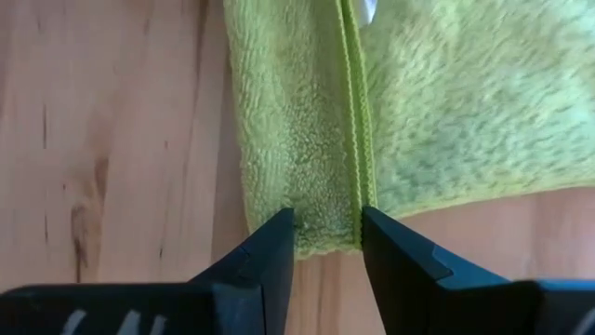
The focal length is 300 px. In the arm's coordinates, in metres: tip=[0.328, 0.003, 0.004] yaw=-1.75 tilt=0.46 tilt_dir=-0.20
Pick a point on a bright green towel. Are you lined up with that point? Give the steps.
Bright green towel: pixel (463, 128)
Spot straight below the gripper: (327, 219)
Gap right in the image ≈ 0.054 m
Gap up in the image ≈ 0.035 m
Image right, in the arm's axes = (cos(yaw), sin(yaw)) = (cos(-1.75), sin(-1.75)) = (-0.178, -0.984)
Image up, in the arm's axes = (-sin(yaw), cos(yaw)) = (0.984, -0.178)
Move = gap right × image right + gap up × image up = 0.054 × (-0.178, -0.984) + 0.035 × (0.984, -0.178) = (0.025, -0.059) m
Target = tip + move = (0.328, 0.003) + (0.025, -0.059) = (0.353, -0.056) m
Length of the move = √(0.025² + (-0.059)²) = 0.064 m
Lined up (within 0.02 m)? 0.064 ≥ 0.02, so no
